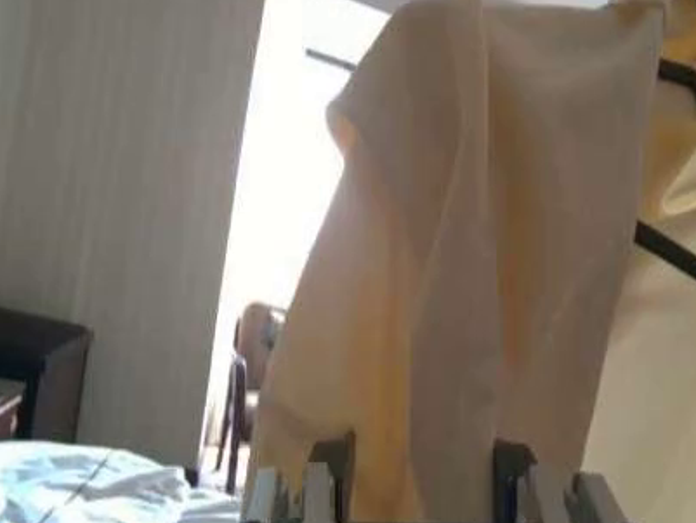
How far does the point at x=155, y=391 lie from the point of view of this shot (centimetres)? 318.6
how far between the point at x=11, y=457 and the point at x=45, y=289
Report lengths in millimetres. 2052
